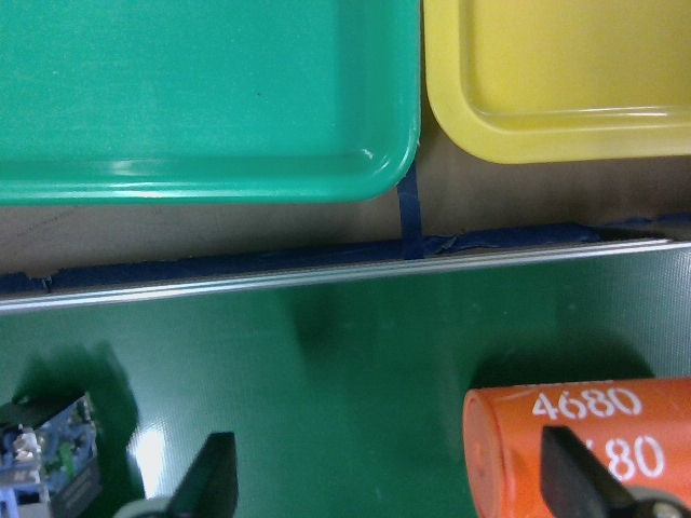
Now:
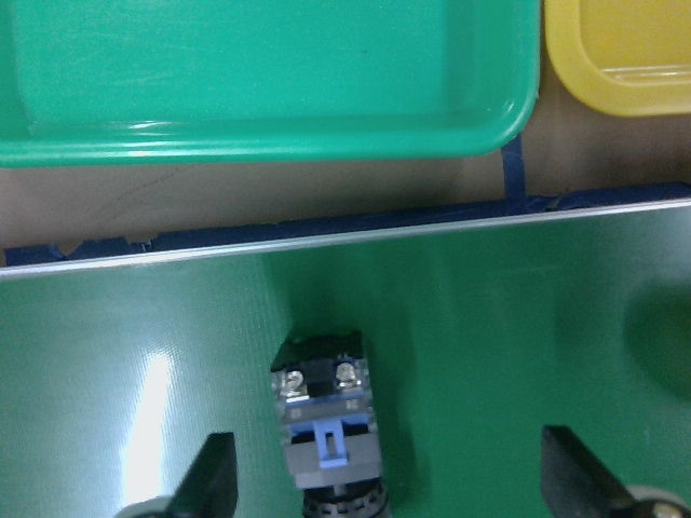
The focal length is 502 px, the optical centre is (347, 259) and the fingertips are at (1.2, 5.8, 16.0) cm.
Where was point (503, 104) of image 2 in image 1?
[387, 151]
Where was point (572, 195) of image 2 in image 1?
[468, 235]
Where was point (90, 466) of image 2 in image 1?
out of view
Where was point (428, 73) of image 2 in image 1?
[322, 116]
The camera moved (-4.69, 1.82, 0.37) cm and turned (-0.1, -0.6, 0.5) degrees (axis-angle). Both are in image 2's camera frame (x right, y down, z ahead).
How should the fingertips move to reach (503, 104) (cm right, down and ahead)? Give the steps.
Match in image 1: (387, 151)
Lens distortion: small
With the camera's turn undone = (387, 151) rotated by (0.1, 0.6, -0.5) degrees = (391, 150)
Disparity in x = 391 - 503 = -112 px
Pixels from centre = 391 - 347 = 44 px
Depth = (focal length * move right - pixels from centre * move ahead) / disparity = (502 * (-4.69) - 44 * 0.37) / (-112) = (-2354.38 - 16.28) / (-112) = -2370.66 / (-112) = 21.2 cm
Right of the camera = (x - centre x) * depth / focal length = (503 - 347) * 21.2 / 502 = 6.6 cm
Down from the camera = (y - centre y) * depth / focal length = (104 - 259) * 21.2 / 502 = -6.5 cm
From the fingertips = (right, down, depth) - fingertips = (6.6, -6.5, 21.2) - (1.2, 5.8, 16.0) = (5.4, -12.3, 5.2) cm
Between the fingers? no
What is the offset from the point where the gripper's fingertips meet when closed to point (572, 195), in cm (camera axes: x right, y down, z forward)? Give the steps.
Match in image 1: (468, 235)
Lens distortion: small
With the camera's turn undone = (468, 235) rotated by (0.1, 0.6, -0.5) degrees = (473, 233)
Disparity in x = 473 - 572 = -99 px
Pixels from centre = 473 - 347 = 126 px
Depth = (focal length * move right - pixels from centre * move ahead) / disparity = (502 * (-4.69) - 126 * 0.37) / (-99) = (-2354.38 - 46.62) / (-99) = -2401 / (-99) = 24.3 cm
Right of the camera = (x - centre x) * depth / focal length = (572 - 347) * 24.3 / 502 = 10.9 cm
Down from the camera = (y - centre y) * depth / focal length = (195 - 259) * 24.3 / 502 = -3.1 cm
From the fingertips = (right, down, depth) - fingertips = (10.9, -3.1, 24.3) - (1.2, 5.8, 16.0) = (9.7, -8.9, 8.3) cm
Between the fingers? no
